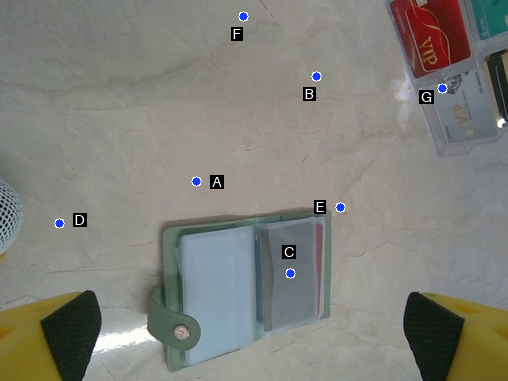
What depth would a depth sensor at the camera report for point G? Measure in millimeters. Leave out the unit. 348
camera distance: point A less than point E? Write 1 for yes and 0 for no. 1
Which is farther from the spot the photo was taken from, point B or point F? point B
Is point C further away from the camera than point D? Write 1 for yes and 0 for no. 1
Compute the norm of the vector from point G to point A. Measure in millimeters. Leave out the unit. 303
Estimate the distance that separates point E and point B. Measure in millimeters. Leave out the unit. 125
